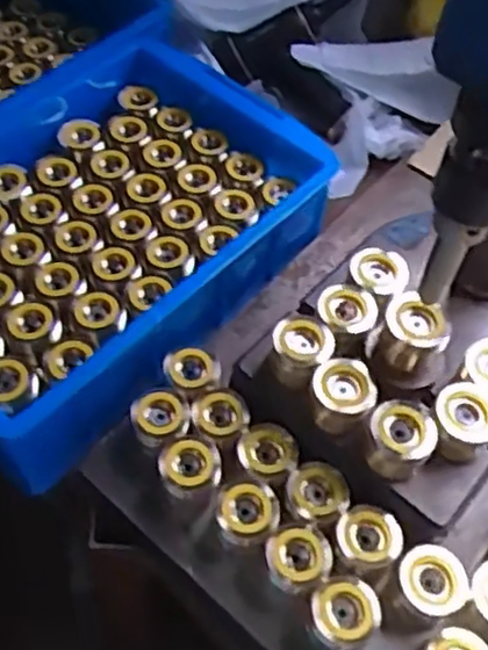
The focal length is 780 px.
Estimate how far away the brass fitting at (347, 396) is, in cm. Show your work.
Edge pixels: (340, 357), (340, 433)
Physical span ≈ 5.0 cm
Span in pixels = 433 − 357 = 76 px
Depth = focal length × physical span ÷ span in pixels = 780 × 5.0 ÷ 76 = 51.3 cm
